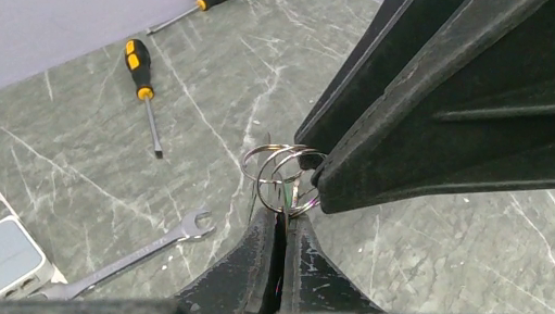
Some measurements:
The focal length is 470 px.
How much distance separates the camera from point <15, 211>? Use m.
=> approx. 0.465 metres
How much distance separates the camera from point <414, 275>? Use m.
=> approx. 0.420 metres
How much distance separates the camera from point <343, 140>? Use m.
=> approx. 0.123 metres
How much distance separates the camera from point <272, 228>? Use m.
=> approx. 0.124 metres
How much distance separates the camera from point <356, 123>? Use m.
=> approx. 0.123 metres
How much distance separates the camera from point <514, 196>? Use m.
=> approx. 0.486 metres
